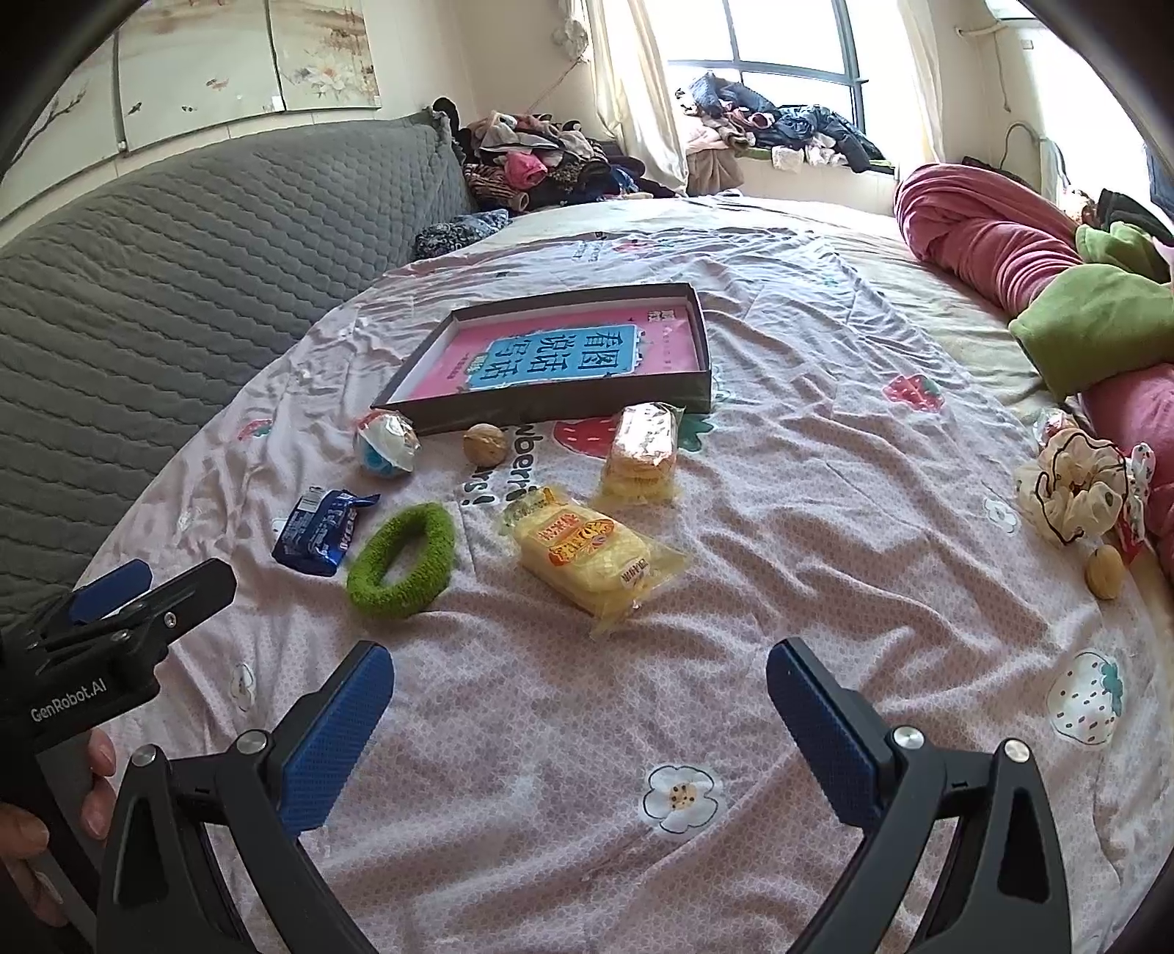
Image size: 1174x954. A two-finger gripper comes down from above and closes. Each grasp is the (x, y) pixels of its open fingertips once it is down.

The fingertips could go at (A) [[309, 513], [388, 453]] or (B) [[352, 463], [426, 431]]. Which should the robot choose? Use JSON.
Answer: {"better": "B", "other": "finger_hits_object"}

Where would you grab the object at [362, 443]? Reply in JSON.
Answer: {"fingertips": [[352, 476], [429, 434]]}

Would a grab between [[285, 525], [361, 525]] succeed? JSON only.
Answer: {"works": true}

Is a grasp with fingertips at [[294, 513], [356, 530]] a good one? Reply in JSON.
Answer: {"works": true}

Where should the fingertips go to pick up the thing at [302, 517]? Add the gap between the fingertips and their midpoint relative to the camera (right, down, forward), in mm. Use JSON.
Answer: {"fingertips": [[306, 571], [360, 489]], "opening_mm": 77, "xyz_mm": [-176, 11, 284]}

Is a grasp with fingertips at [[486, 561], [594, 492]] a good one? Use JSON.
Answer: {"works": true}

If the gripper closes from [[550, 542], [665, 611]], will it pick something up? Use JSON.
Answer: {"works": false, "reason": "finger_hits_object"}

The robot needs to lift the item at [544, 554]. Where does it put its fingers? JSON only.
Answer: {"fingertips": [[515, 584], [608, 511]]}

